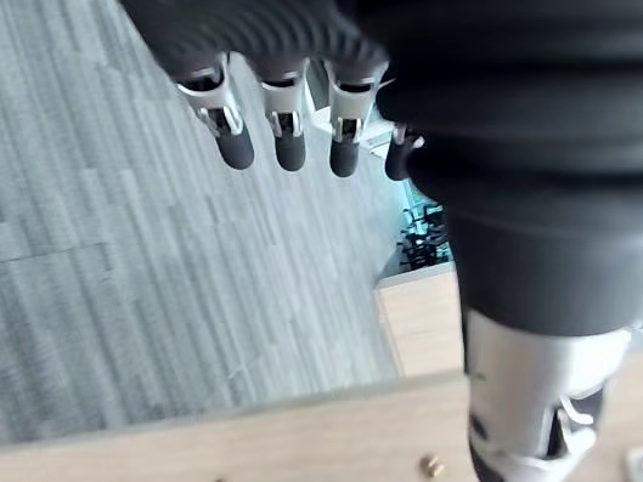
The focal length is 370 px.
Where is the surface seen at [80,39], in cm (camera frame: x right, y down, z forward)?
(-60.3, -50.8, 94.3)

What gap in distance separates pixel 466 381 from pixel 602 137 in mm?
128

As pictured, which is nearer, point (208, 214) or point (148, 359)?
point (148, 359)

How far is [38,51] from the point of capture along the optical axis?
32.71 inches

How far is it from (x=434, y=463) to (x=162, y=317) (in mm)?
932

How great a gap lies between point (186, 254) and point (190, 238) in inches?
2.17

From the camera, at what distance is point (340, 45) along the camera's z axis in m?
0.065

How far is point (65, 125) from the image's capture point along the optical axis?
846 mm

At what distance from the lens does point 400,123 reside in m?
0.060

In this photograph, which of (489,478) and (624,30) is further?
(489,478)

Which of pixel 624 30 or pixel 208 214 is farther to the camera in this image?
pixel 208 214

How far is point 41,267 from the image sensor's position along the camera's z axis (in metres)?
0.722

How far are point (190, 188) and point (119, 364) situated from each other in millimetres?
573

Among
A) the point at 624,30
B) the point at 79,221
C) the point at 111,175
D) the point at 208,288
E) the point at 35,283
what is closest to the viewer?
the point at 624,30

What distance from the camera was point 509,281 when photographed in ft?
0.186

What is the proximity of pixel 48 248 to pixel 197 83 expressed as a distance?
2.623ft

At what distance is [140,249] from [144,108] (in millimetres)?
436

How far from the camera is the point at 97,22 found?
100.8 centimetres

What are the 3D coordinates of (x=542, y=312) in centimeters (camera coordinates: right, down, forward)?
(3.5, 1.1, 5.6)

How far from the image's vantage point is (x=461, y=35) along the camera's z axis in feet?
0.145

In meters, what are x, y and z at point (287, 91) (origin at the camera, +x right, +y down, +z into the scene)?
(-0.013, -0.059, 0.144)

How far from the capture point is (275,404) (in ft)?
0.554

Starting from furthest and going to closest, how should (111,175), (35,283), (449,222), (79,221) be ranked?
(111,175), (79,221), (35,283), (449,222)
